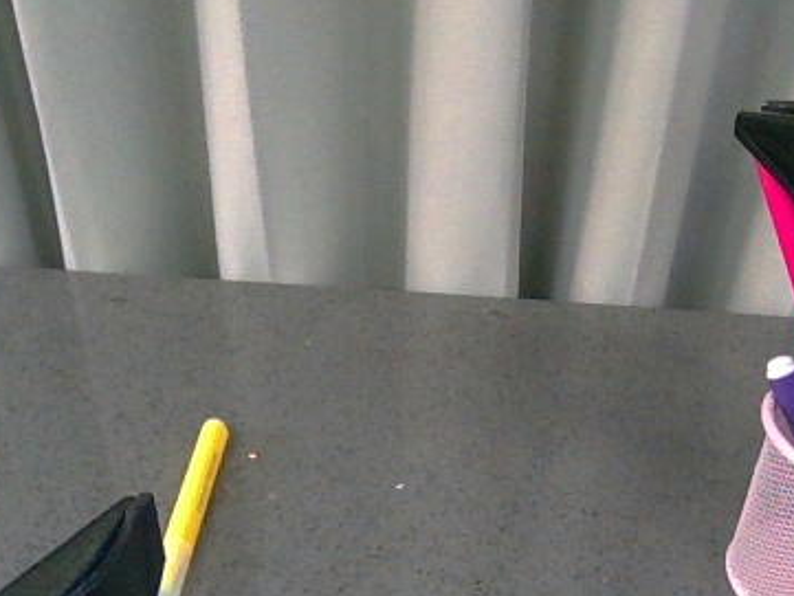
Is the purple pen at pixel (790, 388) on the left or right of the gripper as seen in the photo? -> right
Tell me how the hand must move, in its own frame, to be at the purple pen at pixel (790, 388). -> right: 0.150 meters, down: 0.136 meters, forward: 0.243 meters
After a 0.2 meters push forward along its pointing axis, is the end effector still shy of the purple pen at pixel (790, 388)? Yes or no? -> yes
